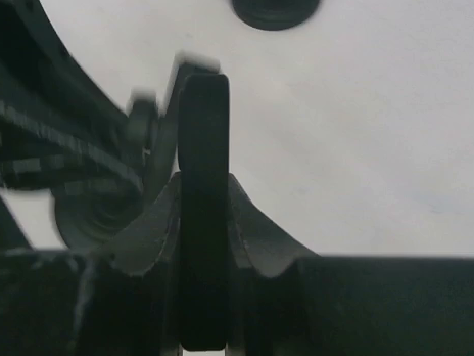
**Give me the width of the phone, please. I need it in millimeters.**
12

**What is the depth value of the phone in millimeters?**
116

**From the image, estimate how long the phone really is. I need it in millimeters.**
77

